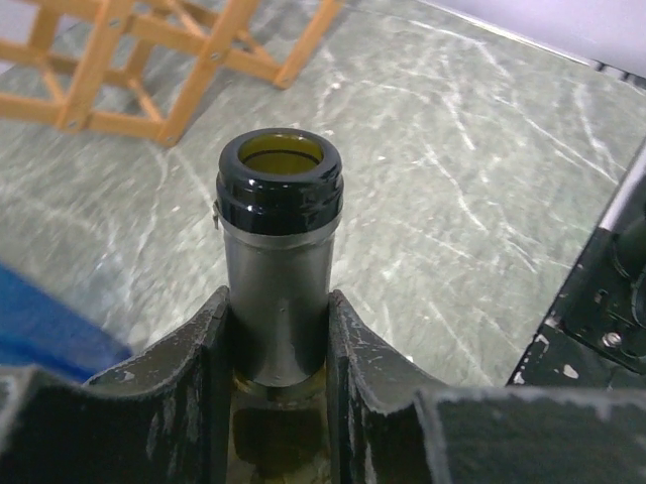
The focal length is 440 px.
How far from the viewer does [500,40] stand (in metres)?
0.559

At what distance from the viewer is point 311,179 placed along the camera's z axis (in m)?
0.086

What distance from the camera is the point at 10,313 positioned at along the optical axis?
0.213 metres

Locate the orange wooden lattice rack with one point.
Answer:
[79, 61]

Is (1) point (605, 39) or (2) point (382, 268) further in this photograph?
(1) point (605, 39)

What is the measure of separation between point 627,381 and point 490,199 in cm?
19.3

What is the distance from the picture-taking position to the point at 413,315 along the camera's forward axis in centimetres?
38.6

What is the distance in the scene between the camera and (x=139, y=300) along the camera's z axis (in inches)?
15.70

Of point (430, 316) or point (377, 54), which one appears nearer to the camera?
point (430, 316)

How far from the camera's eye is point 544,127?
19.11 inches

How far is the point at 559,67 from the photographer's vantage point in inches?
20.92

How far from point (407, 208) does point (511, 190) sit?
0.108m

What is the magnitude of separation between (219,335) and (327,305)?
2.9 cm

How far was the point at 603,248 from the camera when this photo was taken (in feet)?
1.330

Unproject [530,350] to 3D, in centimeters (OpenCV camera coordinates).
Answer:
(17.3, 9.0, 36.9)

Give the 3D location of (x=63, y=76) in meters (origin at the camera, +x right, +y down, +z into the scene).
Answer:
(-0.287, -0.184, 0.466)

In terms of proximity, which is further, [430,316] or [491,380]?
[430,316]
